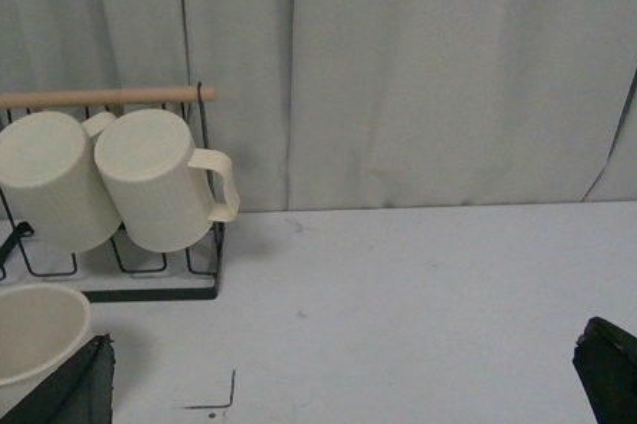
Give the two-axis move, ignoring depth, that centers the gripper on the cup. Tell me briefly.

The offset is 19.7 centimeters to the left and 21.2 centimeters down.

